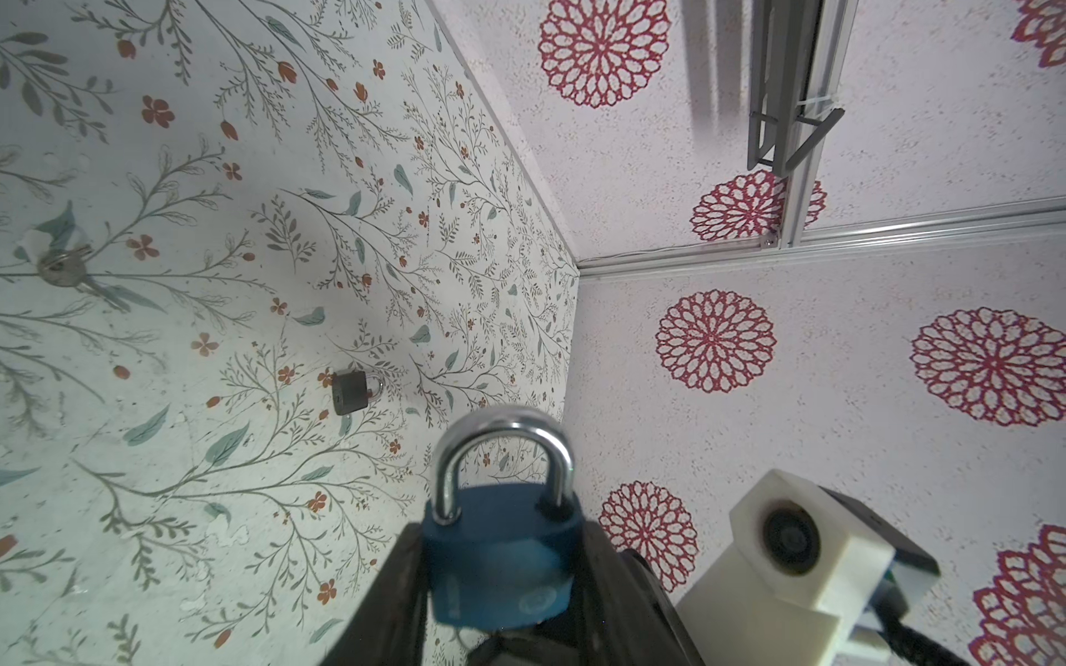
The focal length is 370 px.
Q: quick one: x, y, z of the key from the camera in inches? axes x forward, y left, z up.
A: (7.7, 9.1, 1.2)
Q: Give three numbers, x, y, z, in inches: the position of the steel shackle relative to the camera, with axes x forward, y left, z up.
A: (3.2, 0.0, -0.7)
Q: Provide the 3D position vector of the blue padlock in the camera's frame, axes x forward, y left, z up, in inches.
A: (3.2, 0.0, -1.7)
